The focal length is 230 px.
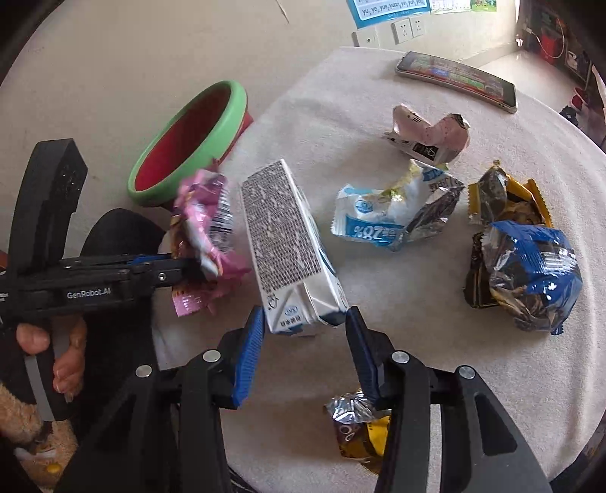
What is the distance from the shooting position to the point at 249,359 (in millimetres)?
83

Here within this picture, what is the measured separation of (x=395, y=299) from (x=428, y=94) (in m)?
0.23

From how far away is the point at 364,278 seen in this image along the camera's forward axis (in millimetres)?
157

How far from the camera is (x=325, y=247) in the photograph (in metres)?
0.17

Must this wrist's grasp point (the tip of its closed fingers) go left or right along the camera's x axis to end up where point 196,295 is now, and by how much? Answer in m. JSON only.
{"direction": "left", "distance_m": 0.082}

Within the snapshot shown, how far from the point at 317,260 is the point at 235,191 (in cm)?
15.4

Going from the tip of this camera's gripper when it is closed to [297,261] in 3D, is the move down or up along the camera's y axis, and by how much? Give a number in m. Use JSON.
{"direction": "up", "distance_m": 0.034}

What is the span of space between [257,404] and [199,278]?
107 millimetres

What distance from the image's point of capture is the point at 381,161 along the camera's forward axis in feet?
0.59

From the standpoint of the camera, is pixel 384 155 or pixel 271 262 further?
pixel 384 155

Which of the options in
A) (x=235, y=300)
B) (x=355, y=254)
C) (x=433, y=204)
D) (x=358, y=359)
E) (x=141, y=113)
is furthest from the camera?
(x=141, y=113)

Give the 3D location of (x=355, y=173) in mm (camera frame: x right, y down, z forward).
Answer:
(45, -70, 186)

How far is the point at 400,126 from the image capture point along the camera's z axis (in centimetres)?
15.0

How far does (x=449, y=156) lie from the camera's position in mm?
144

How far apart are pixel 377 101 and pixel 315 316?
23.3cm

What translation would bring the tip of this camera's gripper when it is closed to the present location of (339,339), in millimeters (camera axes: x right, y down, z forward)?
(24, 20, 20)

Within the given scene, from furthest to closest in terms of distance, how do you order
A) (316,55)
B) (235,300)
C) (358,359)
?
(316,55), (235,300), (358,359)

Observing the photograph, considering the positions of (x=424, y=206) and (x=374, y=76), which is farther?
(x=374, y=76)

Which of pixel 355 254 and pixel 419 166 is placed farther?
pixel 355 254

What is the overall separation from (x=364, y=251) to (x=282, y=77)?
0.55 meters

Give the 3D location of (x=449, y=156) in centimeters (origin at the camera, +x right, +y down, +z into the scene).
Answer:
(11.4, -7.7, 14.3)

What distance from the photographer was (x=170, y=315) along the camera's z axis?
0.21 m

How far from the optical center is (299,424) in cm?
13.7

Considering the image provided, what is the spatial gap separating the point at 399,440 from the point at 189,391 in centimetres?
6.1

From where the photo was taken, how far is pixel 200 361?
0.07 meters

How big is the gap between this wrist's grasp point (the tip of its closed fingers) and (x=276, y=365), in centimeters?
5.7

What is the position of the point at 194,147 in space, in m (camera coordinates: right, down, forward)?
(-0.230, -0.229, 0.416)
